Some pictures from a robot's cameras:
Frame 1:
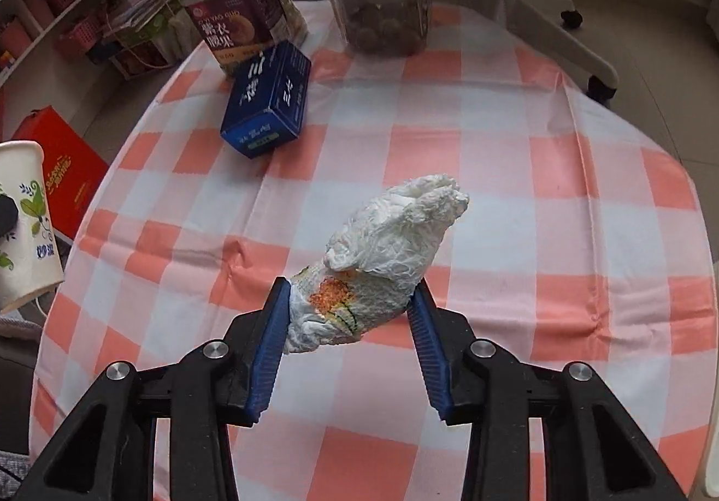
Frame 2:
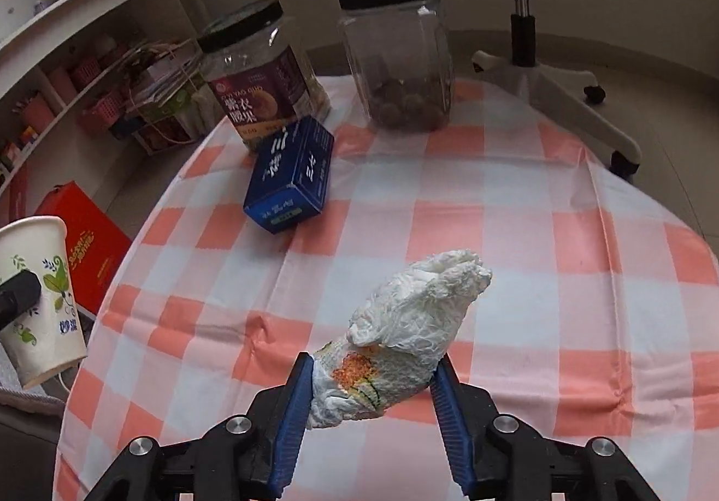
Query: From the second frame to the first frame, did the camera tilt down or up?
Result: Down.
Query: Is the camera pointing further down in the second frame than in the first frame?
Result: No.
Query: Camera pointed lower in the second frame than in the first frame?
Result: No.
